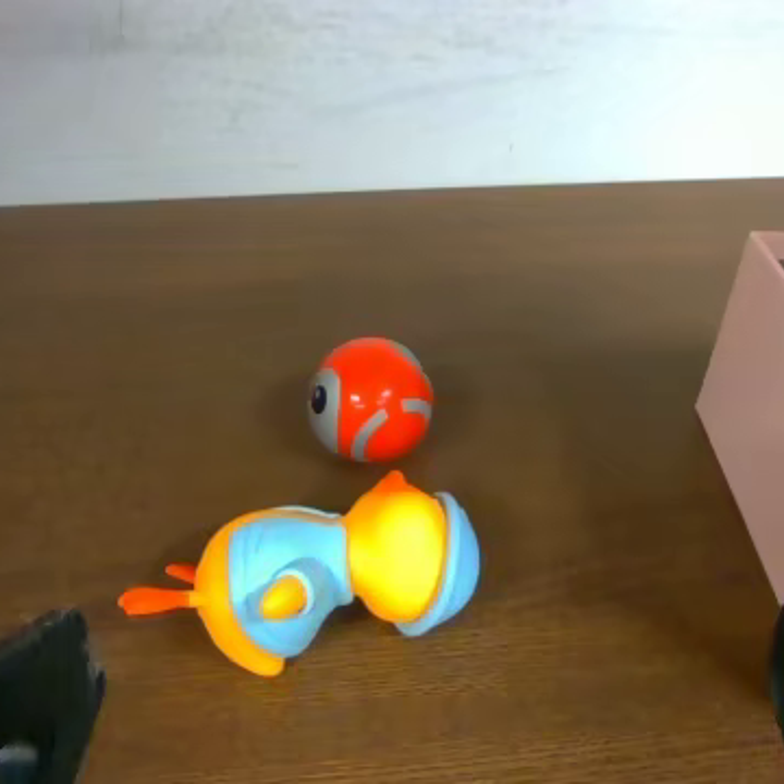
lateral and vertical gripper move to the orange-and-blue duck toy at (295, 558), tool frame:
left 4.9 centimetres, then down 8.2 centimetres
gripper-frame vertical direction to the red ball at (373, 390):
down
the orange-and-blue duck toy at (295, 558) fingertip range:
15.1 centimetres
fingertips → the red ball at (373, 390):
22.0 centimetres
